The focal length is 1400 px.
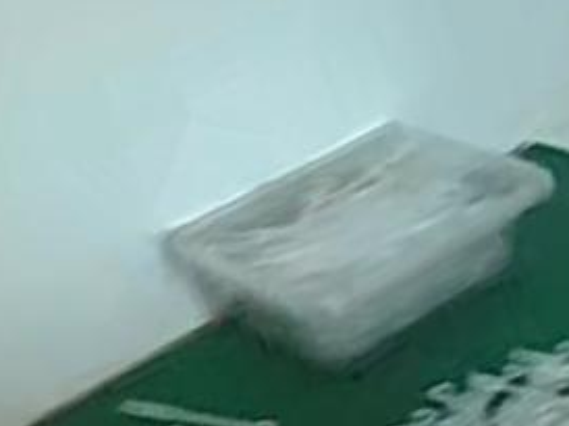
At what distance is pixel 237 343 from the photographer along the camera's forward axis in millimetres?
757

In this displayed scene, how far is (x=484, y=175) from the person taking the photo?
0.78m

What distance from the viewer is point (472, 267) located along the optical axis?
2.379 ft

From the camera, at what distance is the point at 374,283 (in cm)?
68.6

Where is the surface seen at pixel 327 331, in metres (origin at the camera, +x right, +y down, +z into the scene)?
(0.021, 0.057, 0.677)

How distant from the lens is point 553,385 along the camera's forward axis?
65.1 centimetres

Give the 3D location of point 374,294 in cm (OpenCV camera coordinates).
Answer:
(4.5, 4.0, 68.8)

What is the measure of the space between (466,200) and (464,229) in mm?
33

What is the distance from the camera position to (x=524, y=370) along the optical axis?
67.2cm

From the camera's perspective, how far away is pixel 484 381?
2.184ft

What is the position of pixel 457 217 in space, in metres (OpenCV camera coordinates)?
(0.091, 0.002, 0.726)

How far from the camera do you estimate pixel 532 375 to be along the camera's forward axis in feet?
2.18

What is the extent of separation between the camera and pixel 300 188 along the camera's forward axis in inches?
29.88

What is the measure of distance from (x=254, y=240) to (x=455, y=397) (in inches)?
5.46

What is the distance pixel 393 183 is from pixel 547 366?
0.16m
